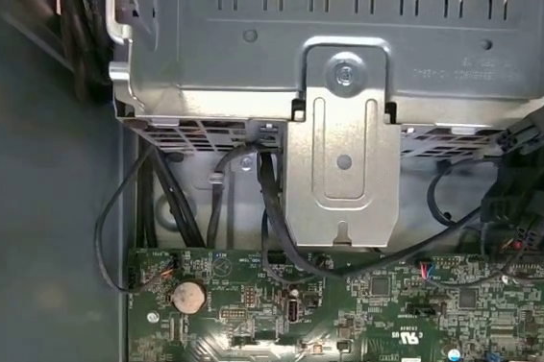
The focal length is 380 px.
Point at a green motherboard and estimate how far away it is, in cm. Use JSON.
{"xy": [382, 328], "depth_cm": 25.0}
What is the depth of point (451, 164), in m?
0.261
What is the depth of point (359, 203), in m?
0.163
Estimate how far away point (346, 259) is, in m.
0.247
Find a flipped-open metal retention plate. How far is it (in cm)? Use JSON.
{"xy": [341, 156], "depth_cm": 16.2}
